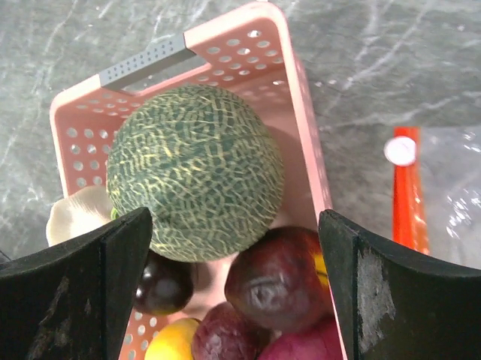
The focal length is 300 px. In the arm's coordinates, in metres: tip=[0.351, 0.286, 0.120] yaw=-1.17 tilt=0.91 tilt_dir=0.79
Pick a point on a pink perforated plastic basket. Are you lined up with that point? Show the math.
Pink perforated plastic basket: at (244, 46)
Where the gripper would land if it went straight down: (253, 206)
Offset right in the picture ≈ -0.022 m
Offset up in the picture ≈ 0.101 m
Picture right, in the arm's axes = (cos(yaw), sin(yaw)) = (cos(-1.17), sin(-1.17)) = (0.390, -0.921)
Picture up, in the arm's axes = (-sin(yaw), cos(yaw)) = (0.921, 0.390)
Move = offset right * picture right + offset up * picture up = -0.022 * (0.390, -0.921) + 0.101 * (0.921, 0.390) = (0.084, 0.060) m
Goal = tip + move = (0.351, 0.286) + (0.084, 0.060) = (0.435, 0.346) m
Length of the move = sqrt(0.084^2 + 0.060^2) = 0.103 m
Lined up (within 0.02 m)? 0.103 >= 0.02, so no
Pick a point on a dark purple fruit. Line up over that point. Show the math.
Dark purple fruit: at (226, 335)
Where the gripper would land if it went straight down: (253, 206)
Offset right in the picture ≈ -0.045 m
Offset up in the picture ≈ -0.114 m
Picture right, in the arm's axes = (cos(yaw), sin(yaw)) = (cos(-1.17), sin(-1.17)) = (0.390, -0.921)
Picture up, in the arm's axes = (-sin(yaw), cos(yaw)) = (0.921, 0.390)
Move = offset right * picture right + offset up * picture up = -0.045 * (0.390, -0.921) + (-0.114) * (0.921, 0.390) = (-0.123, -0.003) m
Goal = tip + move = (0.351, 0.286) + (-0.123, -0.003) = (0.228, 0.283) m
Length of the move = sqrt((-0.123)^2 + (-0.003)^2) = 0.123 m
Lined up before moving (within 0.02 m)? 0.123 >= 0.02, so no
